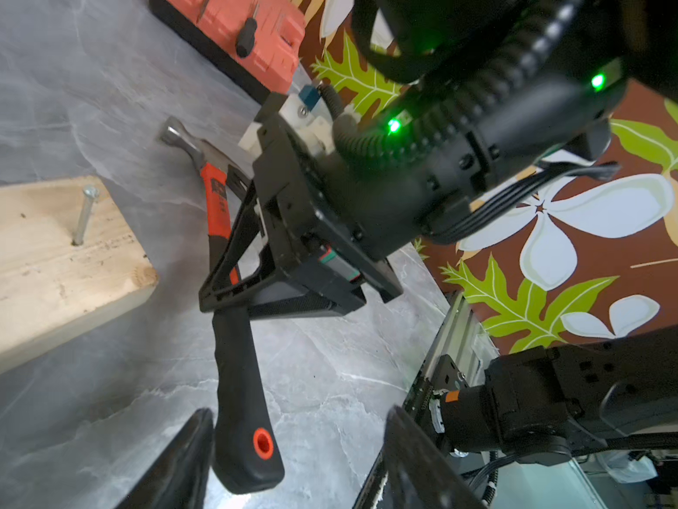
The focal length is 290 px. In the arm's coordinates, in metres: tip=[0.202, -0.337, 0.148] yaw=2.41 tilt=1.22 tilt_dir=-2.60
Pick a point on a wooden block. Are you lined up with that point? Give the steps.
Wooden block: pixel (21, 290)
Where the gripper would land if lowered vertically: (238, 440)
Error right in the picture ≈ -0.095 m
Error up in the picture ≈ 0.059 m
Picture right, in the arm's axes = (cos(yaw), sin(yaw)) = (cos(2.41), sin(2.41)) = (-0.744, 0.668)
Picture up, in the arm's axes = (-sin(yaw), cos(yaw)) = (-0.668, -0.744)
Move = error right × picture right + error up × picture up = -0.095 × (-0.744, 0.668) + 0.059 × (-0.668, -0.744) = (0.031, -0.107) m
Goal = tip + move = (0.202, -0.337) + (0.031, -0.107) = (0.233, -0.444) m
Length of the move = √(0.031² + (-0.107)²) = 0.111 m
Lined up (within 0.02 m)? 0.111 ≥ 0.02, so no
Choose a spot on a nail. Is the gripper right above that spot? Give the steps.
Nail: pixel (91, 193)
Where the gripper would land if lowered vertically: (238, 440)
Error right in the picture ≈ -0.084 m
Error up in the picture ≈ 0.091 m
Picture right, in the arm's axes = (cos(yaw), sin(yaw)) = (cos(2.41), sin(2.41)) = (-0.744, 0.668)
Picture up, in the arm's axes = (-sin(yaw), cos(yaw)) = (-0.668, -0.744)
Move = error right × picture right + error up × picture up = -0.084 × (-0.744, 0.668) + 0.091 × (-0.668, -0.744) = (0.002, -0.124) m
Goal = tip + move = (0.202, -0.337) + (0.002, -0.124) = (0.204, -0.461) m
Length of the move = √(0.002² + (-0.124)²) = 0.124 m
Lined up (within 0.02 m)? 0.124 ≥ 0.02, so no
